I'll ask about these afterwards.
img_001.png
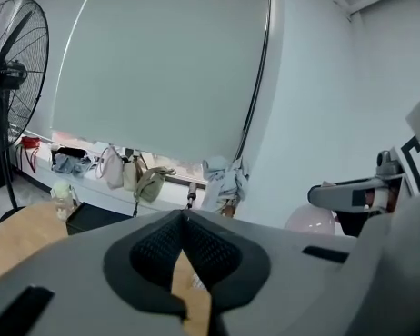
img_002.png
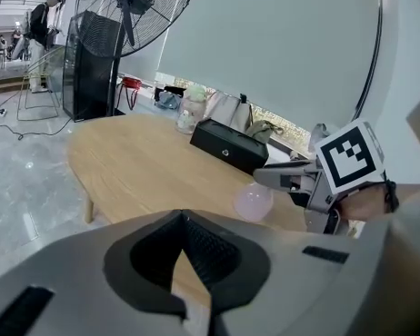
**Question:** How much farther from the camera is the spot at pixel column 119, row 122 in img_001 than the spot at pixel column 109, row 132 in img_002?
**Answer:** 22 inches

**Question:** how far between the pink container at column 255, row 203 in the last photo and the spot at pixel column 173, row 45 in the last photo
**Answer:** 55 inches

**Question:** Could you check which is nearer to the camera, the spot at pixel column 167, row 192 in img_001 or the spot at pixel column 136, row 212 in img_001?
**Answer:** the spot at pixel column 136, row 212 in img_001

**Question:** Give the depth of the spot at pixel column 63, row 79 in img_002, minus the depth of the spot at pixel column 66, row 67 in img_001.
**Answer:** 6 inches

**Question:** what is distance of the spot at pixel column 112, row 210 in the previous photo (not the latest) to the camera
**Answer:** 36 inches

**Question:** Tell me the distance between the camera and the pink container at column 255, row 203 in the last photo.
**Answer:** 11 inches

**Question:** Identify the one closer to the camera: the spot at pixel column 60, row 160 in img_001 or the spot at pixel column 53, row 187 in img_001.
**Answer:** the spot at pixel column 53, row 187 in img_001

